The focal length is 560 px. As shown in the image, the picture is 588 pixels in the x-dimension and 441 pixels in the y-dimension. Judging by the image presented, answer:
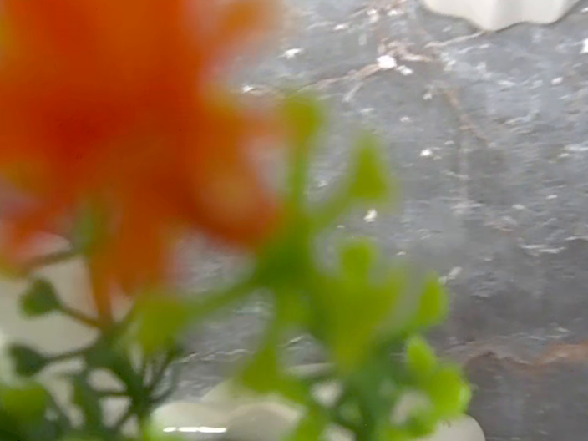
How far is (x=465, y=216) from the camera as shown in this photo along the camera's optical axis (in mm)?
170

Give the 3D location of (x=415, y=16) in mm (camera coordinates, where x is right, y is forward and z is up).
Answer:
(41, 189, 62)

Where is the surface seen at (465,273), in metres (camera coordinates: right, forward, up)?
(0.053, 0.166, -0.015)

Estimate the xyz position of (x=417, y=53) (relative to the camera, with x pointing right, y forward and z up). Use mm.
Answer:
(41, 186, 50)

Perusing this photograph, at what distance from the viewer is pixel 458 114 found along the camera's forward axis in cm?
17.7

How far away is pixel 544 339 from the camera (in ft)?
0.503

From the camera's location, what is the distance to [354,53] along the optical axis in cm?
19.4

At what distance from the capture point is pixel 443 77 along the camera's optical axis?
18.1 cm

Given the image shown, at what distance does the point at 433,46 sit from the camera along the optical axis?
7.27 inches

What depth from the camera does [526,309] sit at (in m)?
0.157

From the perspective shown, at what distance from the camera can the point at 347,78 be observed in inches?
7.61

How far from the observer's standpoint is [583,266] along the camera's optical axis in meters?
0.153
